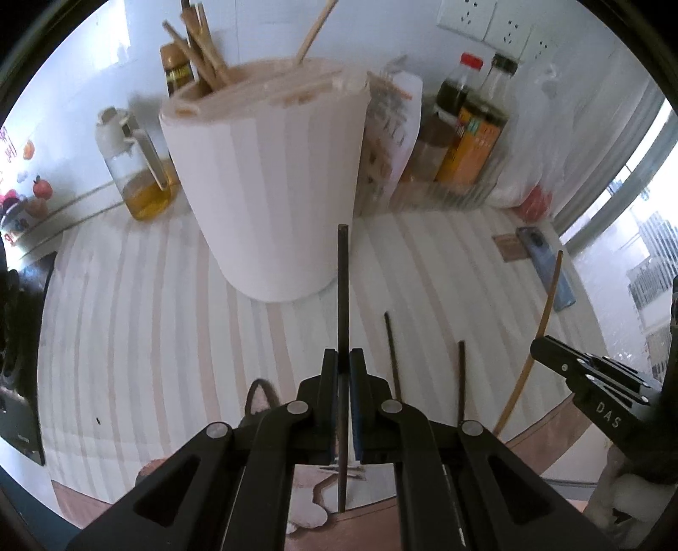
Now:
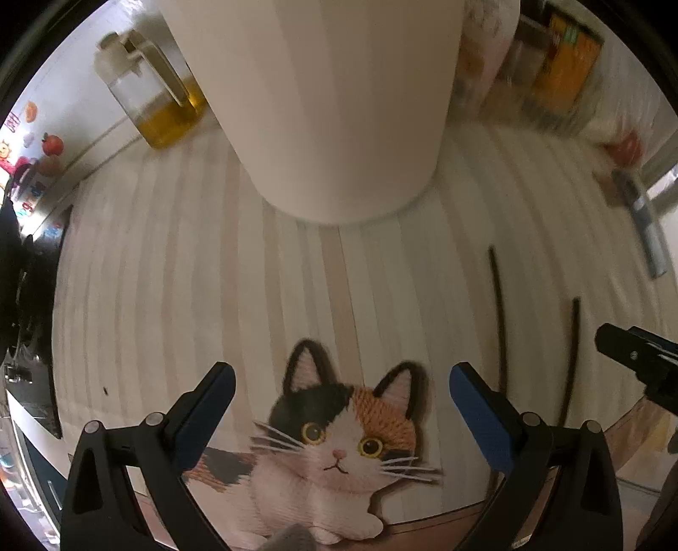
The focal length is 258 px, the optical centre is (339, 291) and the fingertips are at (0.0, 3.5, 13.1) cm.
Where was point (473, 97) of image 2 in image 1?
[383, 193]
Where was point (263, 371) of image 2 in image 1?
[231, 402]
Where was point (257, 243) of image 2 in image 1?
[223, 312]
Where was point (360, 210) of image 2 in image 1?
[292, 290]
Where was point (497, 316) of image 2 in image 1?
[391, 363]
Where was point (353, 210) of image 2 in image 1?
[287, 291]
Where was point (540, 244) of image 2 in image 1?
[430, 304]
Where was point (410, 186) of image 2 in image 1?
[326, 271]
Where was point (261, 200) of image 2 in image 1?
[225, 281]
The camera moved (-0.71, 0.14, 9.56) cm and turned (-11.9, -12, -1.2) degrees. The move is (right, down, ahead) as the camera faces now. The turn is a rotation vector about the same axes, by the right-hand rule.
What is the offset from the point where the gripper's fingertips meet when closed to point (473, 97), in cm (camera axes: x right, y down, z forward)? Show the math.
In image 1: (383, 193)
Lens distortion: too large to triangulate
Depth by eye ≈ 17.5 cm
Right of the camera ≈ 13.1 cm
Down from the camera ≈ -19.1 cm
From the fingertips = (right, down, depth) - fingertips = (13.1, -19.1, 17.5) - (0.0, 3.5, 13.1) = (13.1, -22.6, 4.4) cm
If I closed now, would that point be between the fingertips? no
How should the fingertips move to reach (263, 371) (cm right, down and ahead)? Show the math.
In image 1: (231, 402)
Lens distortion: too large to triangulate
Depth by eye ≈ 17.5 cm
Right of the camera ≈ -5.6 cm
Down from the camera ≈ 5.8 cm
From the fingertips = (right, down, depth) - fingertips = (-5.6, 5.8, 17.5) - (0.0, 3.5, 13.1) = (-5.6, 2.3, 4.4) cm
If I closed now, would that point be between the fingertips? no
